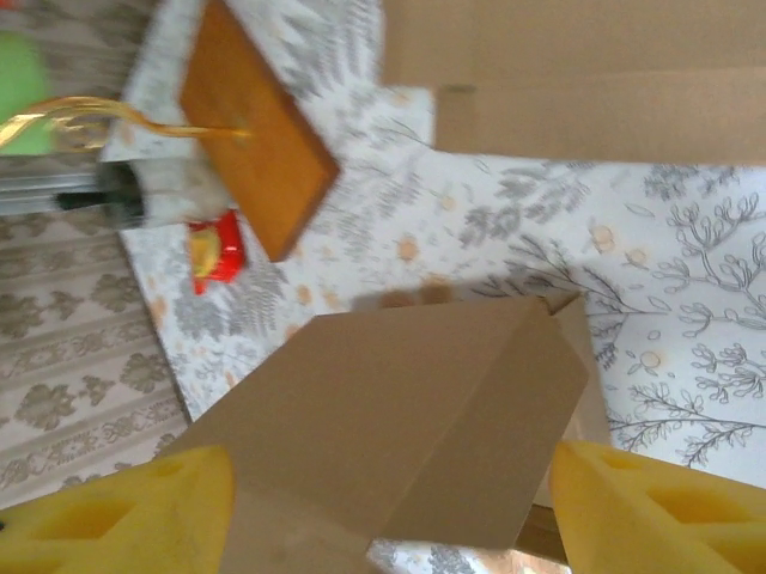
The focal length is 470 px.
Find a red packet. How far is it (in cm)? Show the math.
Position in the image: (217, 248)
Edges: (207, 222), (222, 282)
Span in pixels = sqrt((222 - 207)^2 + (282 - 222)^2) = 62 px
Actual span ≈ 6.7 cm
Depth = focal length * actual span / span in pixels = 470 * 6.7 / 62 = 50.8 cm
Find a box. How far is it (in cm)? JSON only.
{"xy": [411, 423], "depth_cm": 17.8}
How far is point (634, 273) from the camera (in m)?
0.236
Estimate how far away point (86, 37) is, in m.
0.507
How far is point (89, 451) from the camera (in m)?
0.684
